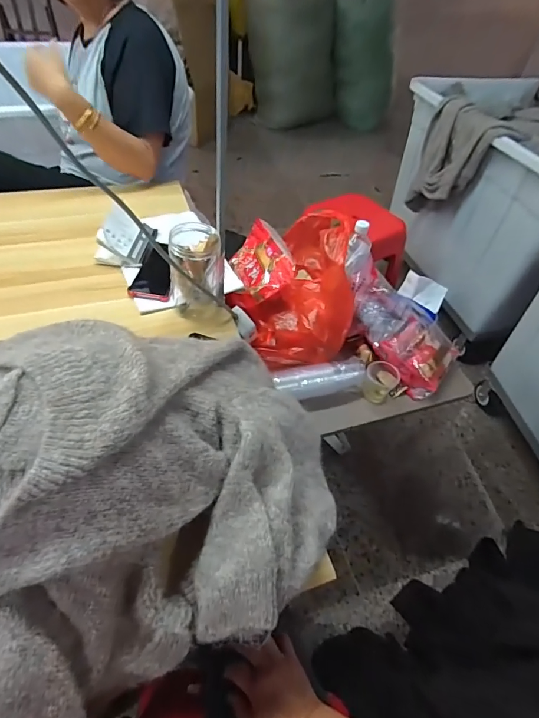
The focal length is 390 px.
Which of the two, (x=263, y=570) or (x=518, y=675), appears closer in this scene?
(x=263, y=570)

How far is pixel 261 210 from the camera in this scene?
2.081m

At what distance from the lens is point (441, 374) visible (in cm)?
84.1

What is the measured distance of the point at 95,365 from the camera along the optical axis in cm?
40.1

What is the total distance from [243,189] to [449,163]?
1301 mm

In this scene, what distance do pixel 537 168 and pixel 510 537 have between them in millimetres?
1067

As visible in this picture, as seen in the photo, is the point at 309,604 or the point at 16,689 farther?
the point at 309,604

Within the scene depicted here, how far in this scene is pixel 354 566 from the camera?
109.7 centimetres

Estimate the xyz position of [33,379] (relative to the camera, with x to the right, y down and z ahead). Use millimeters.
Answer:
(-231, 20, 378)

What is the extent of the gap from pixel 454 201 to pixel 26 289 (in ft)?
4.549

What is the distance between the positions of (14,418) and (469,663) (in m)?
1.046

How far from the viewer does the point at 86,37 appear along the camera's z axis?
93.2 cm

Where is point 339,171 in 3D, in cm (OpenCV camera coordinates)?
(46.6, -123.9, 255.1)

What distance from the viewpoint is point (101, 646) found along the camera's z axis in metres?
0.359

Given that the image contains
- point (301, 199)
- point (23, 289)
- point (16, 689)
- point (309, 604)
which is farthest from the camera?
point (301, 199)

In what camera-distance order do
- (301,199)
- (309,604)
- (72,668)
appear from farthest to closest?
1. (301,199)
2. (309,604)
3. (72,668)

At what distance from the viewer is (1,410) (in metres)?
0.355

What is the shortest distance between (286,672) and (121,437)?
357 millimetres

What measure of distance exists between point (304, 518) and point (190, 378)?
21.4 centimetres

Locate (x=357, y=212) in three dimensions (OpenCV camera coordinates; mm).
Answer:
(306, -512, 1346)

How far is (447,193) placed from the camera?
1334 millimetres

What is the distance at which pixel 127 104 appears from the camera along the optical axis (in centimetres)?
88.0

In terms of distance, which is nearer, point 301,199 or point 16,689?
point 16,689
